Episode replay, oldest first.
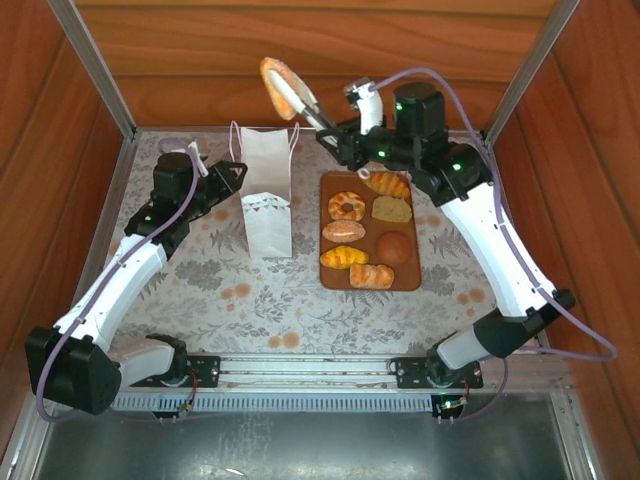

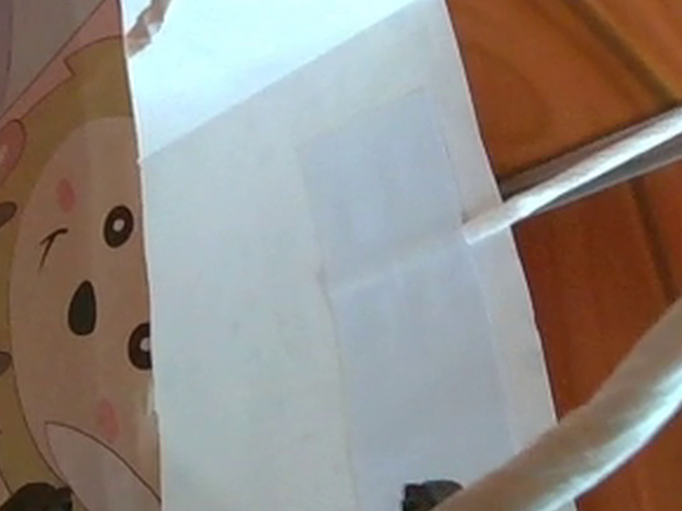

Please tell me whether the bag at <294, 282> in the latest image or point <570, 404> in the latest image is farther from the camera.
point <570, 404> in the latest image

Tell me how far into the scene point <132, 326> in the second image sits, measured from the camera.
10.6 centimeters

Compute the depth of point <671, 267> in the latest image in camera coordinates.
87.3 centimeters

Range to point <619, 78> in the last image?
82.7 centimeters

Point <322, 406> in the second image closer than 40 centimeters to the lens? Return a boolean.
true

